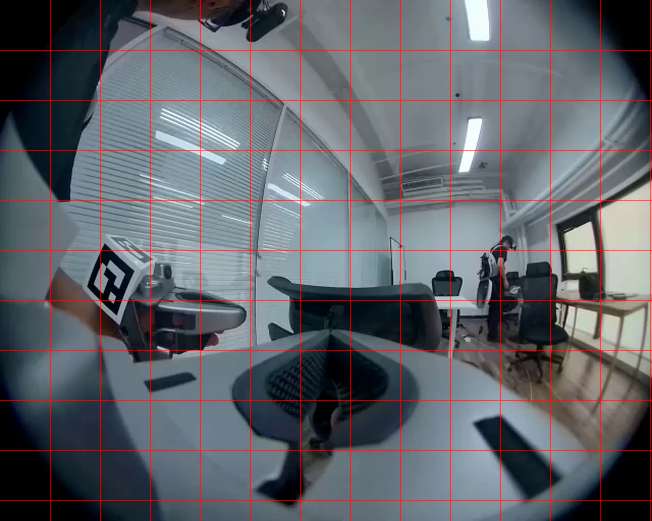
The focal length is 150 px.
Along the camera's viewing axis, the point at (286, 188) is 105 cm out.
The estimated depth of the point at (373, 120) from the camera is 203 cm.
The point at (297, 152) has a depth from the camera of 116 cm.
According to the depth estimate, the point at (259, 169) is 85 cm from the camera.
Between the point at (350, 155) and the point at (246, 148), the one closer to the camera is the point at (246, 148).
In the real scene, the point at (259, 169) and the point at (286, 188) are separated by 25 cm, point to point.
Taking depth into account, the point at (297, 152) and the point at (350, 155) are 128 cm apart.
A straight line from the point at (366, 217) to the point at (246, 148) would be 193 cm long.
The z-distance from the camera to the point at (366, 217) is 235 cm.
